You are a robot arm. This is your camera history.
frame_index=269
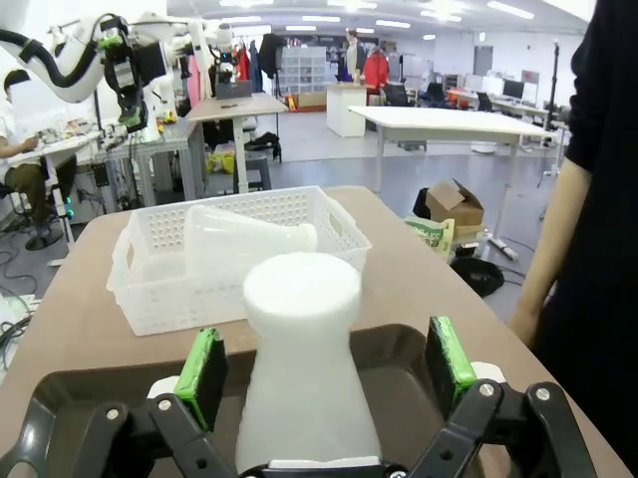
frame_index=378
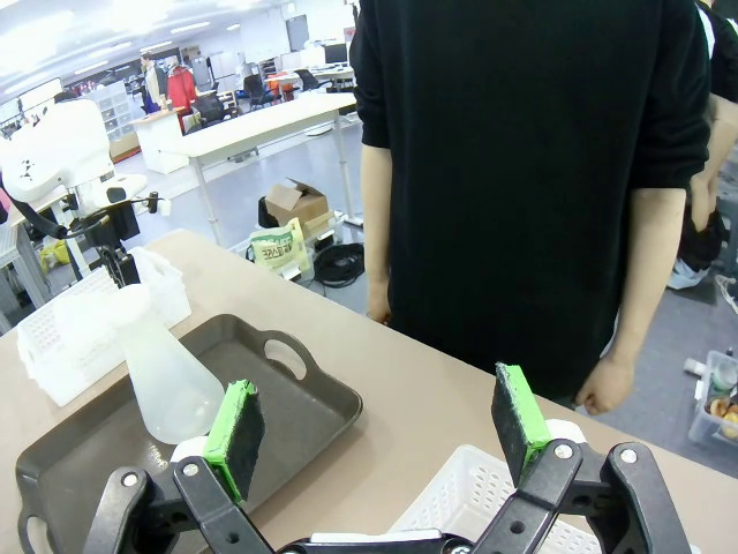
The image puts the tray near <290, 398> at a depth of 0.5 metres.
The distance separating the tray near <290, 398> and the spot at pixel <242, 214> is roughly 3.1 metres.
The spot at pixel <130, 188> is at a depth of 0.5 metres.
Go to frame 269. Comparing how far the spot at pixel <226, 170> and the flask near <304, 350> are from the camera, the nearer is the flask near <304, 350>.
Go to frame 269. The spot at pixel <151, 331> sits 0.4 metres from the camera.
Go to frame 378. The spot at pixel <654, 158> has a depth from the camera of 0.3 metres.
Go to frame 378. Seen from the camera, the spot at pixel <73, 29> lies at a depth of 3.9 metres.
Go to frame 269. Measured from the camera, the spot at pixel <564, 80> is 5.0 metres away.
